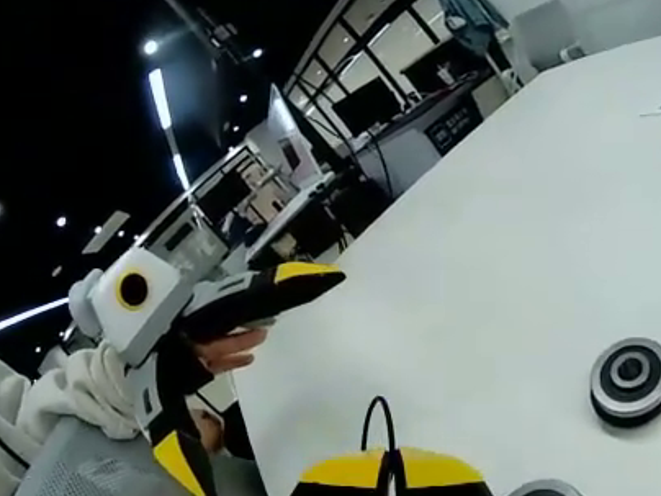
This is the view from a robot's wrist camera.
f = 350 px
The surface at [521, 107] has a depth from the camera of 65.7 cm.
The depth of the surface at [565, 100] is 50.0 cm.
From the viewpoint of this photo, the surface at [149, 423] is 16.8 cm away.
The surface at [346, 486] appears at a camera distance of 7.0 cm.
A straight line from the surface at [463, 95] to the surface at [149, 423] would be 243.9 cm long.
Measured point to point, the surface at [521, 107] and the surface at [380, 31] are 378.7 cm apart.
